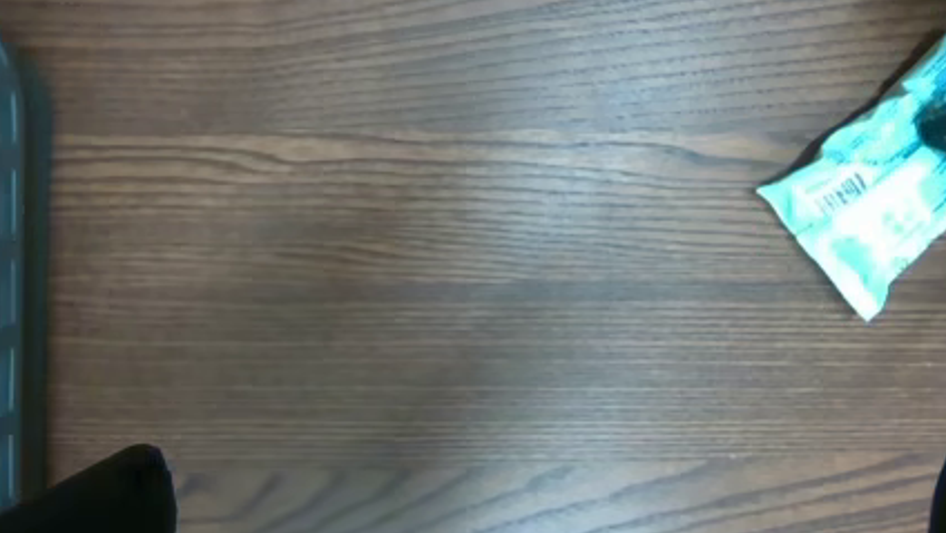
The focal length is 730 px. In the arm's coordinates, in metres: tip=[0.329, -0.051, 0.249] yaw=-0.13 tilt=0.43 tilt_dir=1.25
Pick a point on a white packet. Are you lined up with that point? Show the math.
White packet: pixel (866, 206)
Where the gripper would land: (490, 284)
Error right in the picture ≈ 0.181 m
Error up in the picture ≈ 0.040 m
Picture right, in the arm's axes = (cos(yaw), sin(yaw)) = (cos(-0.13), sin(-0.13)) = (0.992, -0.130)
Picture up, in the arm's axes = (-sin(yaw), cos(yaw)) = (0.130, 0.992)
Move = error right · picture right + error up · picture up = 0.181 · (0.992, -0.130) + 0.040 · (0.130, 0.992) = (0.185, 0.016) m
Goal = tip + move = (0.329, -0.051) + (0.185, 0.016) = (0.514, -0.035) m
Distance to move = √(0.185² + 0.016²) = 0.186 m
Lined up (within 0.02 m)? 0.186 ≥ 0.02, so no
